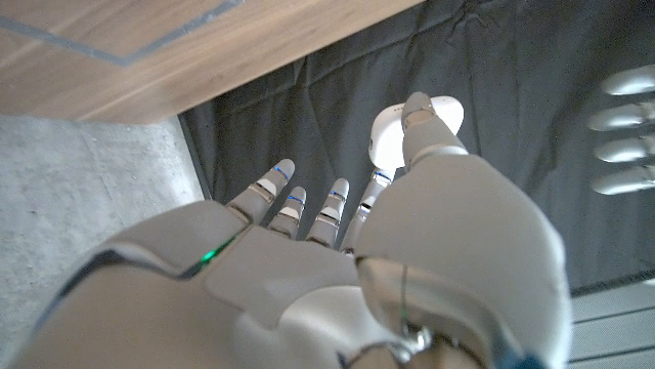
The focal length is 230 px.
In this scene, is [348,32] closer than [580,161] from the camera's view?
Yes

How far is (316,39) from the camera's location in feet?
1.664

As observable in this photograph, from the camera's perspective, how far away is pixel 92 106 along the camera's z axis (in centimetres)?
44.0

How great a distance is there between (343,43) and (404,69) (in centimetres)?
16.1

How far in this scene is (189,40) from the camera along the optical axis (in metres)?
0.364

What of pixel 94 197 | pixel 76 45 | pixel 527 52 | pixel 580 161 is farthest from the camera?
pixel 580 161

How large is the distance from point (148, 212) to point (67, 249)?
0.566 ft

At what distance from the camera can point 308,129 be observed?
61.1 cm

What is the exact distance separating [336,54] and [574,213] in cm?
76.8

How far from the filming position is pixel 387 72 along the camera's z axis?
562 mm

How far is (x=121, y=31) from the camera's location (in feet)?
0.985

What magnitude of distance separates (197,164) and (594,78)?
106.1 cm

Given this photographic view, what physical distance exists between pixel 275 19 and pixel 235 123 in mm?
317

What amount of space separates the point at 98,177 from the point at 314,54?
1.799 ft

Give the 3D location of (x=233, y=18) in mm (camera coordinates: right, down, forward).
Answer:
(-152, -248, 352)

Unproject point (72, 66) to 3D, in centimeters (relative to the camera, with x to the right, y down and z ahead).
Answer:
(-37.2, -16.7, 32.6)

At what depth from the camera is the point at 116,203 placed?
510mm

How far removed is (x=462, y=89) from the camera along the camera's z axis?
56.3 centimetres

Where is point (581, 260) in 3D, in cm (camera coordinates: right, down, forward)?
(73.6, 18.6, 67.0)

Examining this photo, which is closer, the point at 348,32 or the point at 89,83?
the point at 89,83

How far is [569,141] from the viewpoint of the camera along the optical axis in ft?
1.933

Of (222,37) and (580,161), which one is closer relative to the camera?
(222,37)

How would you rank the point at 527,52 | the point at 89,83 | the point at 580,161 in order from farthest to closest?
the point at 580,161 → the point at 527,52 → the point at 89,83
